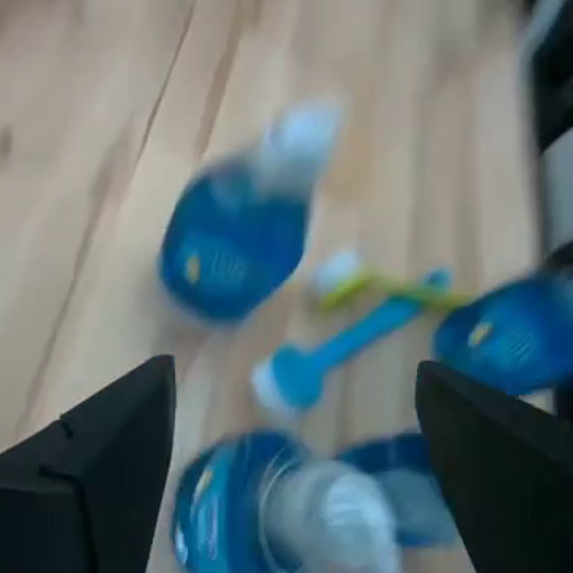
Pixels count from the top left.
Check which is nearer my gripper tips — the blue brush seen at (288, 376) or the bottle seen at (231, 252).

bottle

